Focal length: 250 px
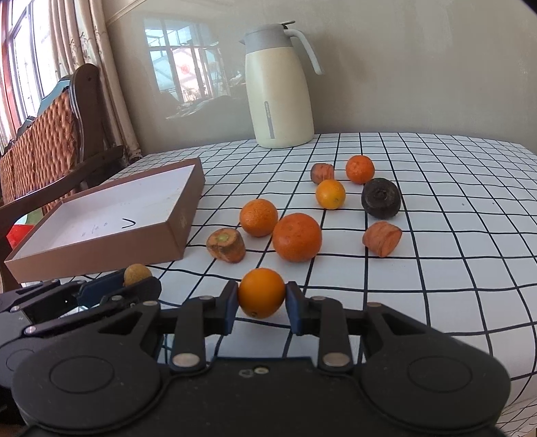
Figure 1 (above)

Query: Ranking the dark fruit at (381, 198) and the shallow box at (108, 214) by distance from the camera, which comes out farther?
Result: The shallow box.
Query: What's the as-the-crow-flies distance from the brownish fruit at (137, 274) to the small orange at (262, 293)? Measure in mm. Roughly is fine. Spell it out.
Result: One hundred ten millimetres.
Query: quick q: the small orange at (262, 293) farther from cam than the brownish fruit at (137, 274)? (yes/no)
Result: No.
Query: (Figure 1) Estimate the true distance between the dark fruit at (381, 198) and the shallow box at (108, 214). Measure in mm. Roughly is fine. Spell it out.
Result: Four hundred thirty-two millimetres.
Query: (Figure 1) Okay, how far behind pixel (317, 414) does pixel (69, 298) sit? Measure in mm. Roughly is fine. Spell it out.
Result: Ninety-nine millimetres.
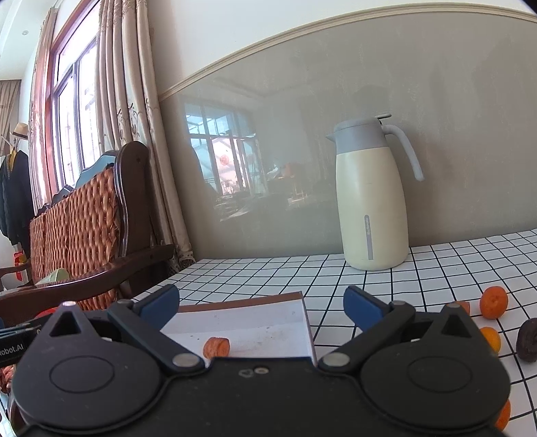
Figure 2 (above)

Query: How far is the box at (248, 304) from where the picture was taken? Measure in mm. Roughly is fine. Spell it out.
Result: Three hundred twenty millimetres.
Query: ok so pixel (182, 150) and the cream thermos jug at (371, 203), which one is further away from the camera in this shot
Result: Pixel (182, 150).
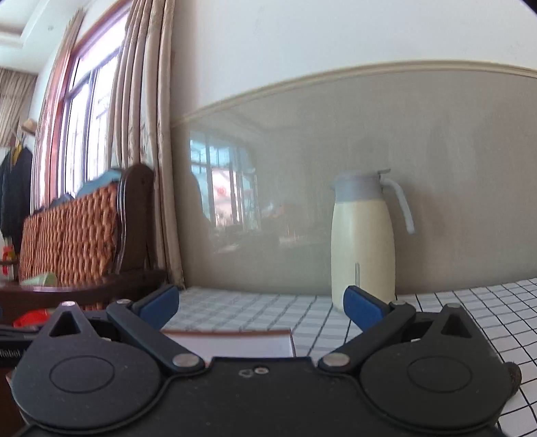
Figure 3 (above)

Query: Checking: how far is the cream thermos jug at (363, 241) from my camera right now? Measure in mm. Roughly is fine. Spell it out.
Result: Four hundred thirty-seven millimetres.
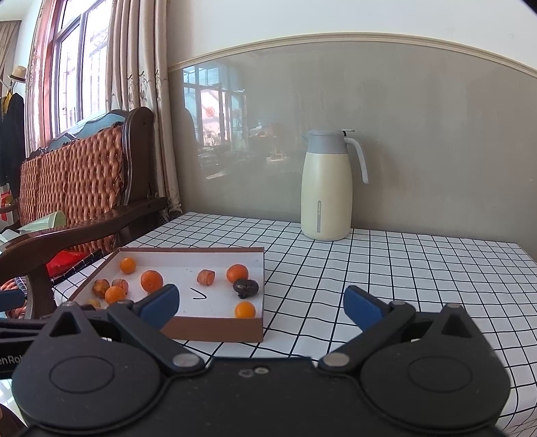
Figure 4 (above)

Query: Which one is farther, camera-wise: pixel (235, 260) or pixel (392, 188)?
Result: Pixel (392, 188).
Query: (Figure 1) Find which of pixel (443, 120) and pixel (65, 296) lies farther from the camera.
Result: Pixel (443, 120).
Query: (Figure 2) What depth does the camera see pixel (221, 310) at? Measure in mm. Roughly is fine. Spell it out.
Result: Three hundred twenty-four millimetres.
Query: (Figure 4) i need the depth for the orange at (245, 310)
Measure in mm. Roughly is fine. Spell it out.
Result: Three hundred fifty-two millimetres.
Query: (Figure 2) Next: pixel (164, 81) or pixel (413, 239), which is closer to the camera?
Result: Pixel (413, 239).
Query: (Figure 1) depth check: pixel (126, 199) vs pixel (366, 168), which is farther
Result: Pixel (126, 199).
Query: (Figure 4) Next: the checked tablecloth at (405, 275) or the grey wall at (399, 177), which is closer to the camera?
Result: The checked tablecloth.
